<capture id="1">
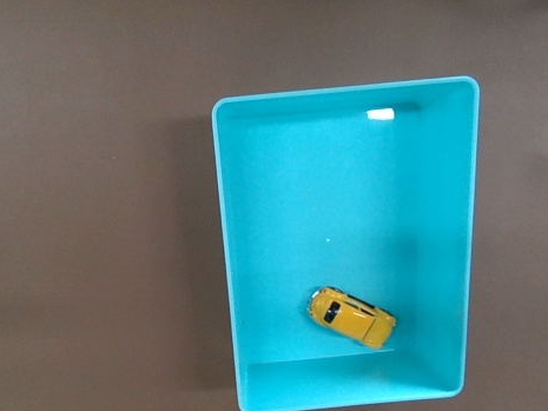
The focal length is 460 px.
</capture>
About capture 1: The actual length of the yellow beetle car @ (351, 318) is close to 105 millimetres.
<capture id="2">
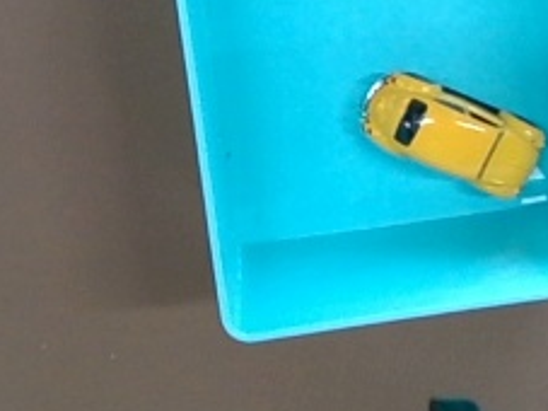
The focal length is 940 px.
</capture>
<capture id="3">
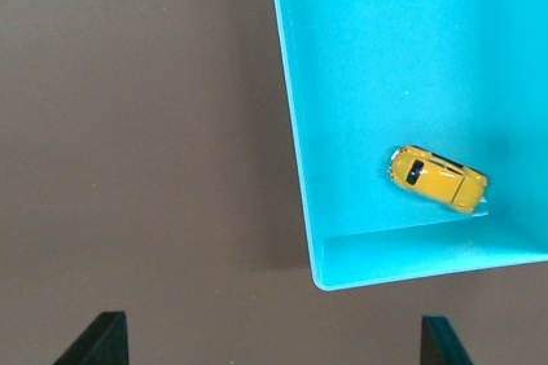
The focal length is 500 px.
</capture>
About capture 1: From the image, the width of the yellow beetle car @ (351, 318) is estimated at 44 millimetres.
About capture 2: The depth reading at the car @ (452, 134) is 521 millimetres.
